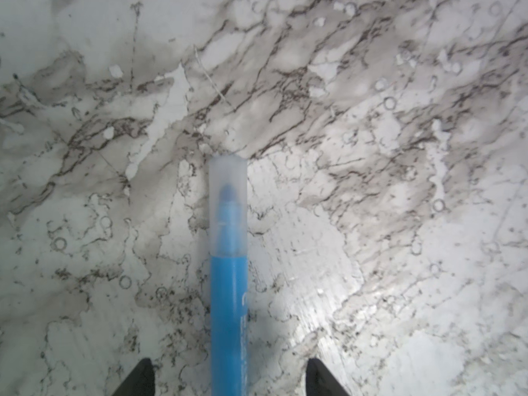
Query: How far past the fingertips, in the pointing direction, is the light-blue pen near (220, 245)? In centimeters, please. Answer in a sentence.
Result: To be level with the light-blue pen near (220, 245), the gripper must still advance 2.3 cm.
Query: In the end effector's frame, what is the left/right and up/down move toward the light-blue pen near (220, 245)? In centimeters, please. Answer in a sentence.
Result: In the gripper's own frame, pointing the fingers straight at the light-blue pen near (220, 245) calls for a shift of 0.3 cm to the left and 3.7 cm up.
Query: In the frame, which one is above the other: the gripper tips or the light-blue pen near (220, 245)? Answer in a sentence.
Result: In the frame, the light-blue pen near (220, 245) is above the gripper tips.
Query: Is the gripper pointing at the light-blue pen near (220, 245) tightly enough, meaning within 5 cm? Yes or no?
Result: Yes.
